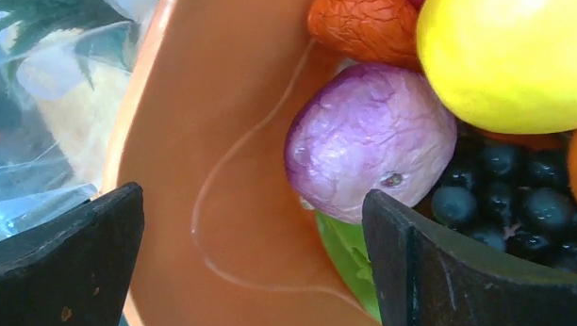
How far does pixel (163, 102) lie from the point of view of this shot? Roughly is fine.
Approx. 14 cm.
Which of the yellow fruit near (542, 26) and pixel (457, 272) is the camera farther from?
The yellow fruit near (542, 26).
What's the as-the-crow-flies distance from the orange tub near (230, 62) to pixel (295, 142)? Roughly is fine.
Approx. 4 cm.
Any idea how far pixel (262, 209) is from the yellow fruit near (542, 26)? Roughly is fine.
Approx. 14 cm.
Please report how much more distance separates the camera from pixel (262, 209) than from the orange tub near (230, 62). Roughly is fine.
Approx. 5 cm.
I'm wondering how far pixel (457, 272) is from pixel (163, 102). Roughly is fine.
Approx. 11 cm.
